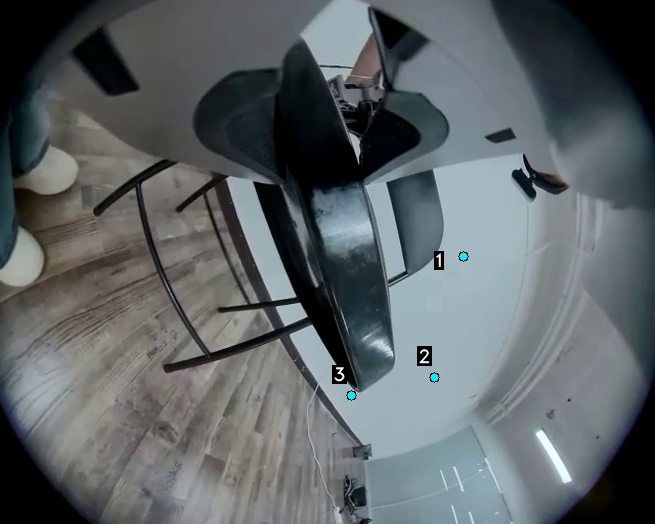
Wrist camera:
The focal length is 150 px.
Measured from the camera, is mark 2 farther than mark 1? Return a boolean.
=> true
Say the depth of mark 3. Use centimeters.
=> 111.3 centimeters
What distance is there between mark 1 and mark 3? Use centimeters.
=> 142.4 centimeters
